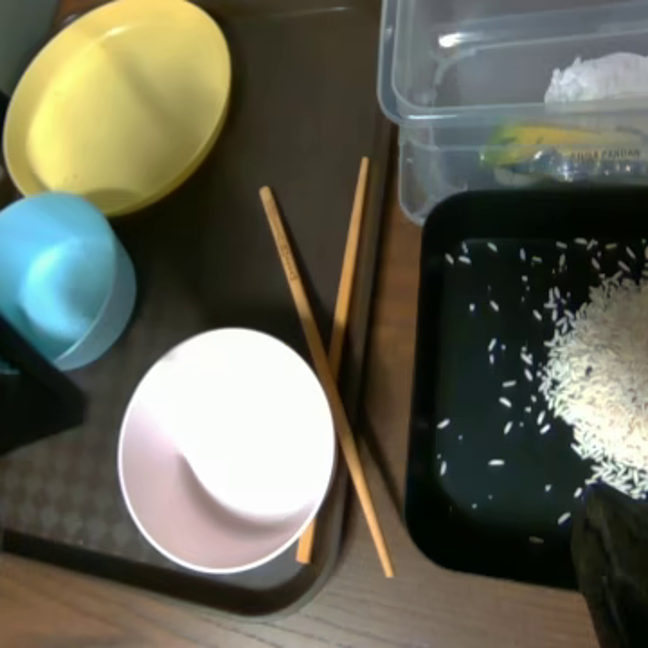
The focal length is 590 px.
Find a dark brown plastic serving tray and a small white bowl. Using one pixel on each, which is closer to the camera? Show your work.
Dark brown plastic serving tray: pixel (306, 125), depth: about 38.6 cm
Small white bowl: pixel (225, 458), depth: about 33.6 cm
Compare the depths: 33.6 < 38.6
Closer: small white bowl
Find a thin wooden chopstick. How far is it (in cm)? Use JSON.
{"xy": [386, 566], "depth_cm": 29.5}
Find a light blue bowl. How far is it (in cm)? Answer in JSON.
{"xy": [45, 267], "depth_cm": 41.2}
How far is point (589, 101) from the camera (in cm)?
24.0
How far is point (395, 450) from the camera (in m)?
0.314
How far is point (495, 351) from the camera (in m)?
0.313
